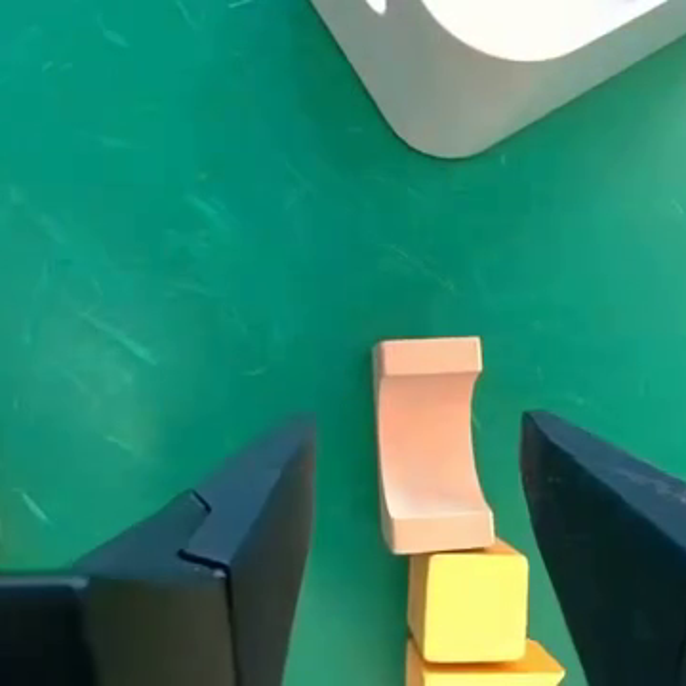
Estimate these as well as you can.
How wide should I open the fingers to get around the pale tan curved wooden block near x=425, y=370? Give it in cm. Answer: About 3.0 cm.
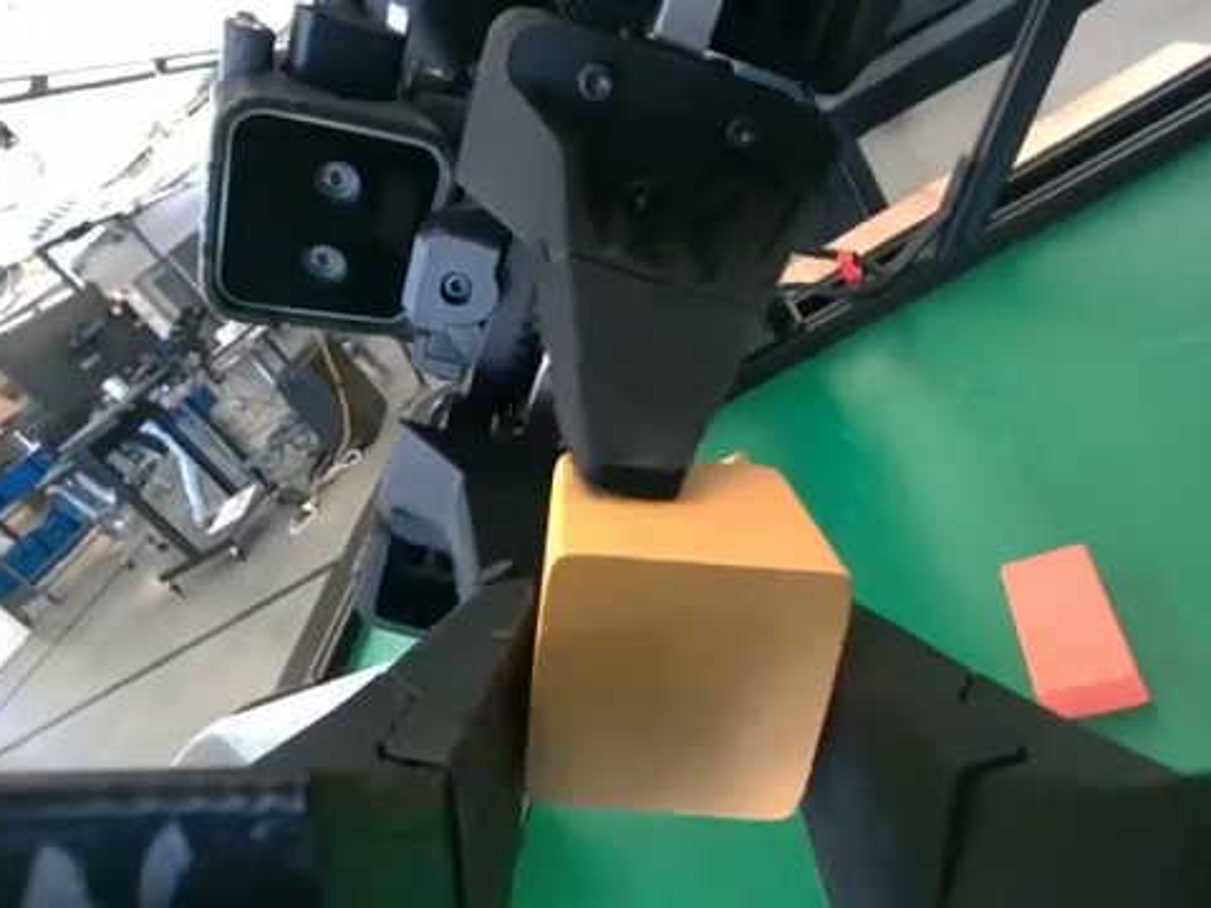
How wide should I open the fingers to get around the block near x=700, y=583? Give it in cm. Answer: About 3.0 cm.
